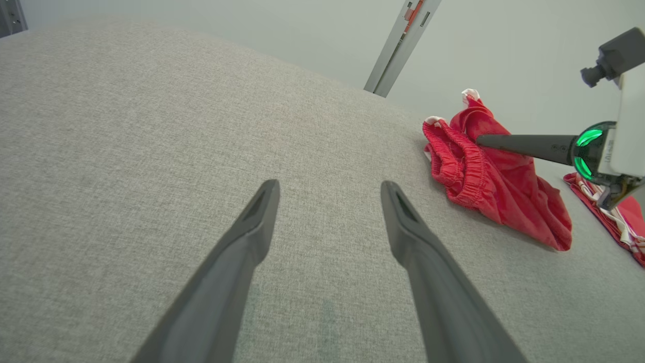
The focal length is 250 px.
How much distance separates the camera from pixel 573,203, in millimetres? approx. 396 millimetres
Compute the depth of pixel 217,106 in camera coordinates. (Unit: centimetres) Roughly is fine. approx. 24 centimetres
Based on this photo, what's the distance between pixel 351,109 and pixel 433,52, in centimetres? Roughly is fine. approx. 49 centimetres
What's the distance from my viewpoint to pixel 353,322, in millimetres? approx. 157 millimetres
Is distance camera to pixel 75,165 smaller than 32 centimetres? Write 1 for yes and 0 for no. 1
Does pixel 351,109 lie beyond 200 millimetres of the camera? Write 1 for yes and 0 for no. 1
